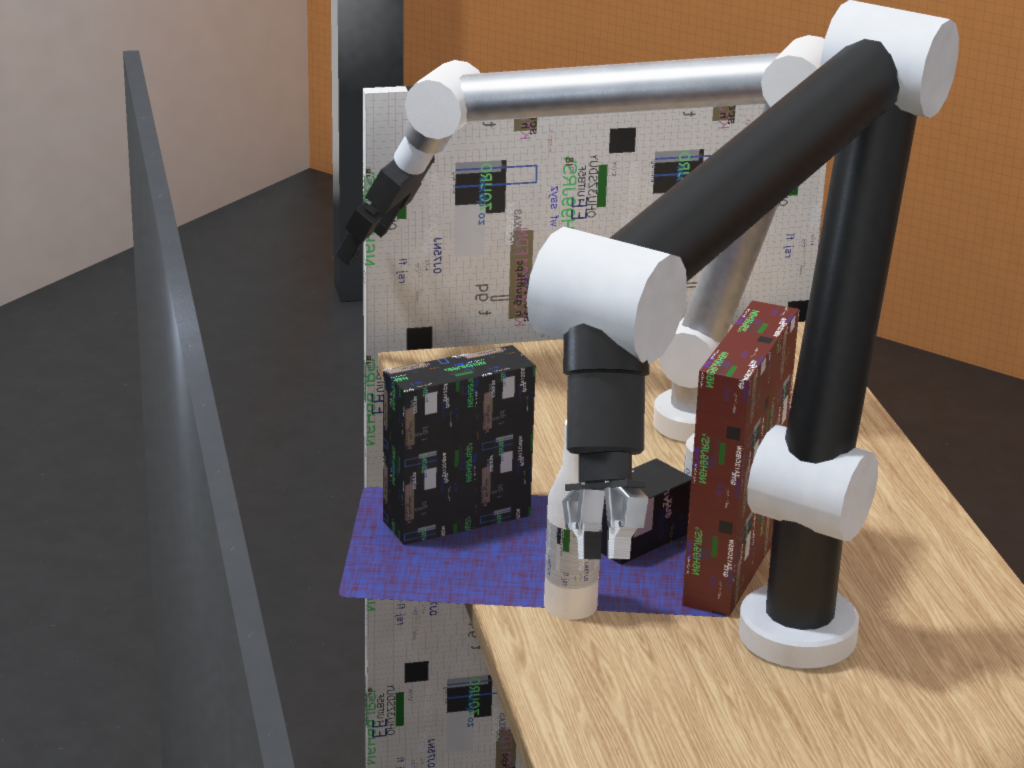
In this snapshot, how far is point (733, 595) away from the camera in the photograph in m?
2.466

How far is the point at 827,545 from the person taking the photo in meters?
2.342

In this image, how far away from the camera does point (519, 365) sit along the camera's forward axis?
2.561 metres

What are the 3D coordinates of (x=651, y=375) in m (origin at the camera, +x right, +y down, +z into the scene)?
(0.189, -0.012, 3.000)

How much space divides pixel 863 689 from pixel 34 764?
5.626 ft

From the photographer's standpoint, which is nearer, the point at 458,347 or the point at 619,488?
the point at 619,488

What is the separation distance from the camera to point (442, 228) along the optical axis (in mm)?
3027

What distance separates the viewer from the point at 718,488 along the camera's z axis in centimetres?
240.4

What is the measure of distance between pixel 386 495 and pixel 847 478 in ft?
1.945

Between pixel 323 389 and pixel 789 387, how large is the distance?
2386 millimetres

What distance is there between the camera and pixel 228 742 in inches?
71.09

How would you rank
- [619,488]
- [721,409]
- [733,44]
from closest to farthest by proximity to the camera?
[619,488] → [721,409] → [733,44]

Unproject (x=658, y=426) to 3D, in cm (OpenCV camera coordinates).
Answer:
(18.9, 5.5, 284.6)

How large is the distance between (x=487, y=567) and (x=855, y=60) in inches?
29.68

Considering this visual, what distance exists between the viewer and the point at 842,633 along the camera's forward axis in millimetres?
2382

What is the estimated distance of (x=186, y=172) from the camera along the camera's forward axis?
218.44 inches

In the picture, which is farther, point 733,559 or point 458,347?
point 458,347

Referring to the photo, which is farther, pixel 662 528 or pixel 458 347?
pixel 458 347

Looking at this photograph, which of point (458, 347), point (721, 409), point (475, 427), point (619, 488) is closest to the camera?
point (619, 488)

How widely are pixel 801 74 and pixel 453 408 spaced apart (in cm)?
56.0

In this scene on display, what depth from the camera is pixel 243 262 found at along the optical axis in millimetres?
5393

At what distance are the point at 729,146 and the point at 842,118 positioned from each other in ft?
0.423

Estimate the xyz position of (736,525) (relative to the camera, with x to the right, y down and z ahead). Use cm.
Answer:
(24.5, 15.4, 241.4)
